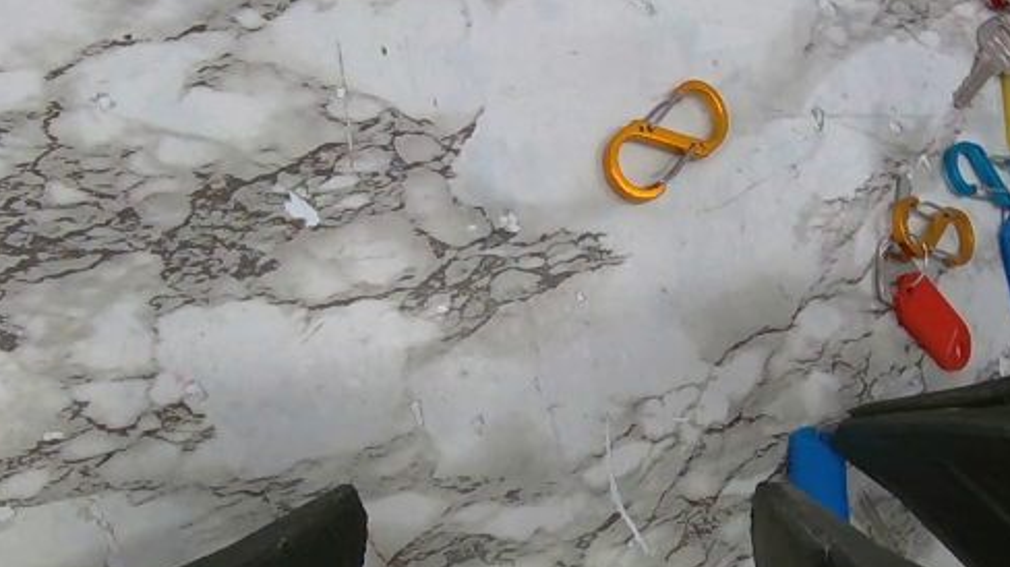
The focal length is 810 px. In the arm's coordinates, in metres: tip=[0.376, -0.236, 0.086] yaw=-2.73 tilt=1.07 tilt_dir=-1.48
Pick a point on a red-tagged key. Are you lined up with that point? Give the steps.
Red-tagged key: at (928, 317)
Going straight down, the gripper lands at: (431, 499)
Gap right in the picture: about 0.190 m
Gap up in the picture: about 0.066 m
Picture right, in the arm's axes = (cos(yaw), sin(yaw)) = (cos(-2.73), sin(-2.73)) = (-0.916, -0.400)
Picture up, in the arm's axes = (-sin(yaw), cos(yaw)) = (0.400, -0.916)
Move = gap right * picture right + gap up * picture up = 0.190 * (-0.916, -0.400) + 0.066 * (0.400, -0.916) = (-0.148, -0.136) m
Target = tip + move = (0.376, -0.236) + (-0.148, -0.136) = (0.228, -0.372) m
Length of the move = sqrt((-0.148)^2 + (-0.136)^2) = 0.201 m
Lined up (within 0.02 m)? 0.201 >= 0.02, so no
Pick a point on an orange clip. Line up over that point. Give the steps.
Orange clip: at (642, 131)
Going straight down, the gripper lands at: (431, 499)
Gap right in the picture: about 0.061 m
Gap up in the picture: about 0.111 m
Picture right, in the arm's axes = (cos(yaw), sin(yaw)) = (cos(-2.73), sin(-2.73)) = (-0.916, -0.400)
Picture up, in the arm's axes = (-sin(yaw), cos(yaw)) = (0.400, -0.916)
Move = gap right * picture right + gap up * picture up = 0.061 * (-0.916, -0.400) + 0.111 * (0.400, -0.916) = (-0.011, -0.126) m
Target = tip + move = (0.376, -0.236) + (-0.011, -0.126) = (0.365, -0.362) m
Length of the move = sqrt((-0.011)^2 + (-0.126)^2) = 0.126 m
Lined up to begin with (within 0.02 m)? 0.126 >= 0.02, so no
